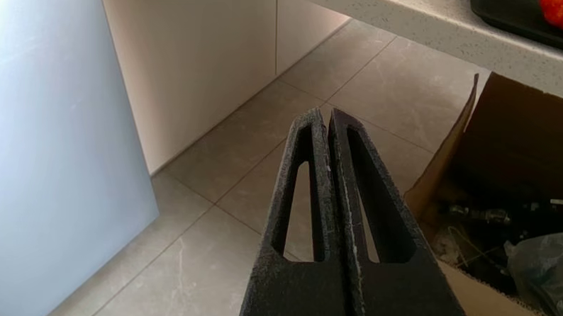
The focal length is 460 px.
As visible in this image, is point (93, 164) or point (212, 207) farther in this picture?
point (212, 207)

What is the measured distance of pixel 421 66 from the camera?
5.993 ft

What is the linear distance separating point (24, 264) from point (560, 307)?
1058 mm

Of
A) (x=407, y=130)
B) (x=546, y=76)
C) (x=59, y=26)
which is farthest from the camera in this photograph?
(x=407, y=130)

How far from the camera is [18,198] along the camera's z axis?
2.831ft

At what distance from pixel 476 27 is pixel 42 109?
2.361 feet

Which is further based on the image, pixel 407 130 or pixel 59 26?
pixel 407 130

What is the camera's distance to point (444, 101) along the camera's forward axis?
169.0 cm

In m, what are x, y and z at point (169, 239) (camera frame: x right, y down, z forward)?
(-0.306, 0.219, 1.268)

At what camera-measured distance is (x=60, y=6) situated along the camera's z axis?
2.485 ft

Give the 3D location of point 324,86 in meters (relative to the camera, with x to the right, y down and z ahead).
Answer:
(0.164, -0.276, 1.734)

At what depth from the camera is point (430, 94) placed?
1719 millimetres

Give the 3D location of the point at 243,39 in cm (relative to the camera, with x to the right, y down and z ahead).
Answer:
(-11.2, -35.7, 136.1)

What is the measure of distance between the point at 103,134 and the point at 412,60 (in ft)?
4.331

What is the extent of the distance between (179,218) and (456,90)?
1.135m

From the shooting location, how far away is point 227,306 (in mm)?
1162

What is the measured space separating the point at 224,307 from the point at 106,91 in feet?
1.977

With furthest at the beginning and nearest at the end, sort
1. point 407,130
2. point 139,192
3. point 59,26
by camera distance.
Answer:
point 407,130
point 139,192
point 59,26

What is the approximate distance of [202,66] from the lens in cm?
126.1

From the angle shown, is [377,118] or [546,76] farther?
[377,118]

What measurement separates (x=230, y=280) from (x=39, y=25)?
2.491 feet

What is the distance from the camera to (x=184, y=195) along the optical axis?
136.1 centimetres

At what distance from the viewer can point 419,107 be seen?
1669mm
